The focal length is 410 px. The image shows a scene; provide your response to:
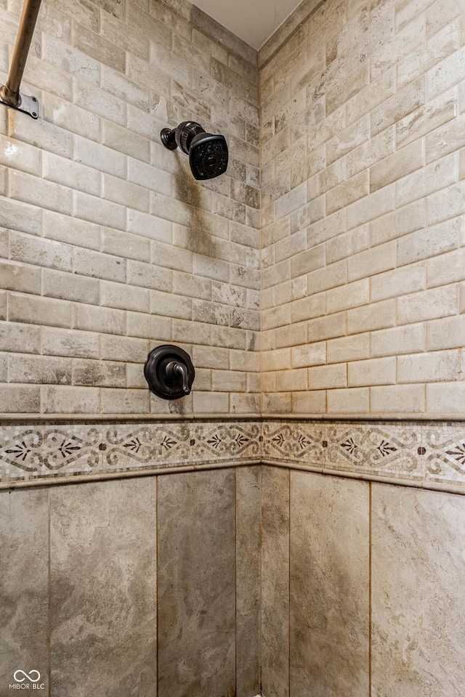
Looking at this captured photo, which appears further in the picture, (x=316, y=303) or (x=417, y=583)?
(x=316, y=303)

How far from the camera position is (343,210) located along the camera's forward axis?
1.37 m

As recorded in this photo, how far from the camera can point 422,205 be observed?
1.15 meters

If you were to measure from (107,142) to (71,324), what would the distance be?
1.99 ft

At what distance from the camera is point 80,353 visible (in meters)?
1.22

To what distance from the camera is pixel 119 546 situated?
1.26 m

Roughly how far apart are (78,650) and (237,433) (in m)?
0.82

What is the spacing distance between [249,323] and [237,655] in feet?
4.10

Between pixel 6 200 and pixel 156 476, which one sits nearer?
pixel 6 200

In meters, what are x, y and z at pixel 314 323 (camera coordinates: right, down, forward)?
(0.29, -0.09, 1.45)

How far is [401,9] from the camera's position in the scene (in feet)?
4.03

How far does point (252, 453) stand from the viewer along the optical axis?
1601mm

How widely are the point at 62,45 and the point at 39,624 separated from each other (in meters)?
1.67

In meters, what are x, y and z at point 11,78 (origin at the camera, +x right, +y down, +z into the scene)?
(-0.58, -0.71, 1.06)

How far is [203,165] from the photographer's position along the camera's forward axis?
132 cm

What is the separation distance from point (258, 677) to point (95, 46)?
2306mm

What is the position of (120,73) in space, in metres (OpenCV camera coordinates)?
(-0.37, -0.92, 1.36)

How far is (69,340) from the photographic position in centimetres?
120

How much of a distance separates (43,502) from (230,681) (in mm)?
1012

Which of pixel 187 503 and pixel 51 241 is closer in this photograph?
pixel 51 241

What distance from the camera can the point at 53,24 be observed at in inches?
48.1
